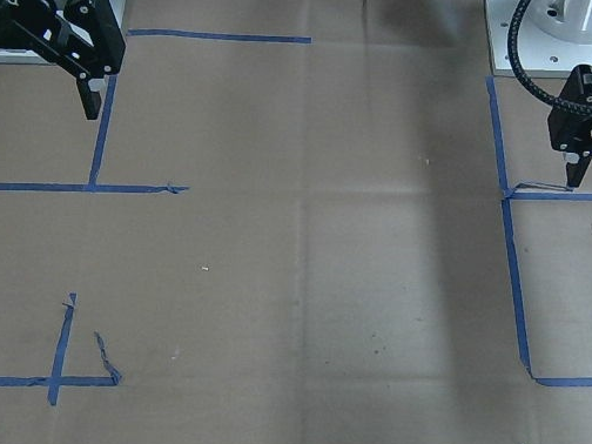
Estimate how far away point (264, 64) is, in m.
1.070
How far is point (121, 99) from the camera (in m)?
1.029
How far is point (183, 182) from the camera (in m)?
0.975
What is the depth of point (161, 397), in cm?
83.8
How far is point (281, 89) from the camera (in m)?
1.043
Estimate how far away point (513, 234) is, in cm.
95.5
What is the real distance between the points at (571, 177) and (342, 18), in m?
0.597
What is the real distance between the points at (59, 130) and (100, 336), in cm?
28.7
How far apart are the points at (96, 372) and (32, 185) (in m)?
0.258
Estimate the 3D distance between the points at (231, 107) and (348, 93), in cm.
14.9
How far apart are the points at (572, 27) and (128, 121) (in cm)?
58.9
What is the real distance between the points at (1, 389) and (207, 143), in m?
0.365
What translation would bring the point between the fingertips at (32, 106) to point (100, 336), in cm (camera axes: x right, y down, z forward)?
-3.5, 19.5, 26.4
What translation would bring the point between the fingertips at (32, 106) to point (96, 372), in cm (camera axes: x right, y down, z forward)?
-3.2, 23.0, 24.2
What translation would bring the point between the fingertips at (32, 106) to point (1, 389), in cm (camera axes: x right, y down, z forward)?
-12.4, 24.5, 22.8
